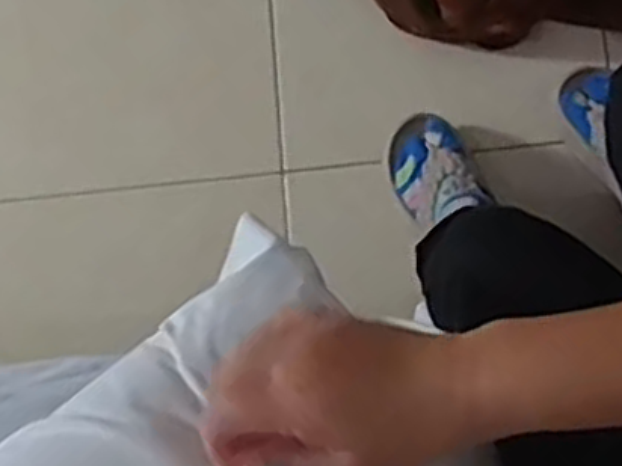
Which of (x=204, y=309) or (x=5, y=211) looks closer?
(x=204, y=309)

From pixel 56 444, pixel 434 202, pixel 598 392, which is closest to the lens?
pixel 598 392

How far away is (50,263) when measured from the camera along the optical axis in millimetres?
1256

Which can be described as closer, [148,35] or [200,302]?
[200,302]

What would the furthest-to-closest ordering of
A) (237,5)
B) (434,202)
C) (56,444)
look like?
(237,5) → (434,202) → (56,444)

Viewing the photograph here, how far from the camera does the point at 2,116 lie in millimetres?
1274

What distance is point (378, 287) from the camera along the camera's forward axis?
3.667 feet

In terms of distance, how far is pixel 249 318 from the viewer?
1.659ft

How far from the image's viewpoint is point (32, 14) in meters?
1.29

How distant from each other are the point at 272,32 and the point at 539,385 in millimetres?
887

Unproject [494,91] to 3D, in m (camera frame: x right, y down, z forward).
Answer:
(0.225, -0.175, 1.196)

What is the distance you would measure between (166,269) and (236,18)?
0.32 m

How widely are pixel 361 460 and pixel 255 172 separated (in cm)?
83.2

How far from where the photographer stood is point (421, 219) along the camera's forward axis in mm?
1089

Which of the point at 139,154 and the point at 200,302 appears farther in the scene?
the point at 139,154

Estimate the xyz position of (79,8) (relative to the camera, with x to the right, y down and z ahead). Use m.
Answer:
(-0.279, -0.278, 1.280)

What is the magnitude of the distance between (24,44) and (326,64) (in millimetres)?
371

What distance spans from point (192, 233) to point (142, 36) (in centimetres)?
25.0

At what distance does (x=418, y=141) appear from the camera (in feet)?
3.57

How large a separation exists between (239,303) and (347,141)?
0.74 metres

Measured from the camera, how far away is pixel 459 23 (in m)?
1.11

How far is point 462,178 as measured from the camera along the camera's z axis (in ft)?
3.42

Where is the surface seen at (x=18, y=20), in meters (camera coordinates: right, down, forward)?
(-0.351, -0.262, 1.288)
